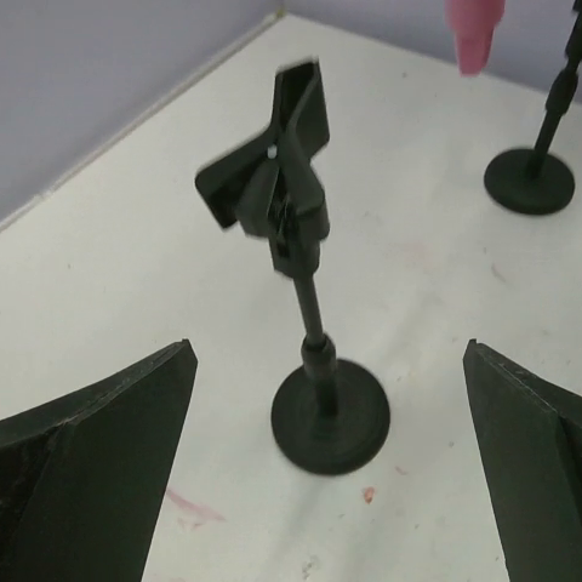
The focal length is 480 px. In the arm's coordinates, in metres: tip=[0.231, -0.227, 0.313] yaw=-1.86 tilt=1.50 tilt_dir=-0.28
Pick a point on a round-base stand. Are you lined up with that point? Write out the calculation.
Round-base stand: at (338, 443)
Spot straight below the gripper: (361, 528)
Error right in the image ≈ -0.019 m
Error up in the image ≈ 0.066 m
Image right, in the arm's axes = (cos(yaw), sin(yaw)) = (cos(-1.86), sin(-1.86)) = (-0.285, -0.958)
Image up, in the arm's axes = (-sin(yaw), cos(yaw)) = (0.958, -0.285)
Move = error right × image right + error up × image up = -0.019 × (-0.285, -0.958) + 0.066 × (0.958, -0.285) = (0.069, -0.001) m
Goal = tip + move = (0.231, -0.227) + (0.069, -0.001) = (0.300, -0.228) m
Distance to move = √(0.069² + (-0.001)²) = 0.069 m
Lined up (within 0.02 m)? 0.069 ≥ 0.02, so no
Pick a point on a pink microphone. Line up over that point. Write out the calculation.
Pink microphone: at (473, 18)
Spot straight below the gripper: (361, 528)
Error right in the image ≈ 0.074 m
Error up in the image ≈ 0.197 m
Image right, in the arm's axes = (cos(yaw), sin(yaw)) = (cos(-1.86), sin(-1.86)) = (-0.285, -0.958)
Image up, in the arm's axes = (-sin(yaw), cos(yaw)) = (0.958, -0.285)
Move = error right × image right + error up × image up = 0.074 × (-0.285, -0.958) + 0.197 × (0.958, -0.285) = (0.168, -0.127) m
Goal = tip + move = (0.231, -0.227) + (0.168, -0.127) = (0.399, -0.354) m
Distance to move = √(0.168² + (-0.127)²) = 0.211 m
Already lined up (within 0.02 m)? 0.211 ≥ 0.02, so no
